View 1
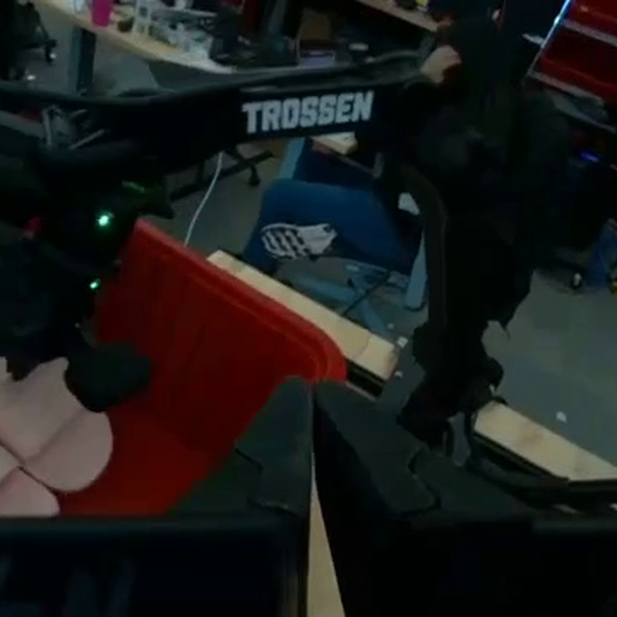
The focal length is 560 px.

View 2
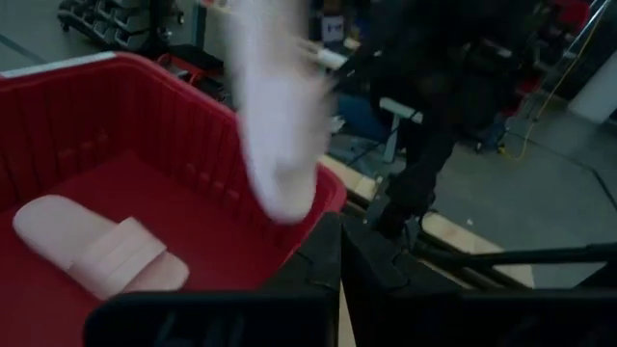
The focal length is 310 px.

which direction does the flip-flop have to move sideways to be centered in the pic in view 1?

right

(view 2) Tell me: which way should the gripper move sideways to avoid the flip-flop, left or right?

right

